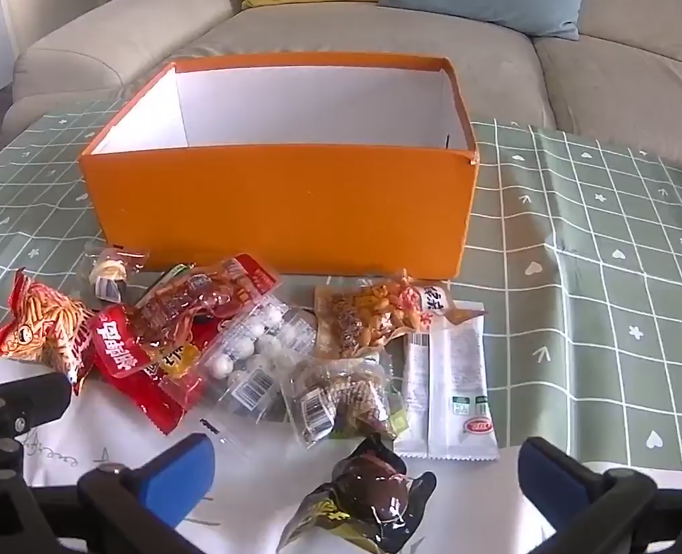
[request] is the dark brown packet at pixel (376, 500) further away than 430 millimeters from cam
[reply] no
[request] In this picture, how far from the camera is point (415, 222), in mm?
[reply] Measured from the camera, point (415, 222) is 360 millimeters away.
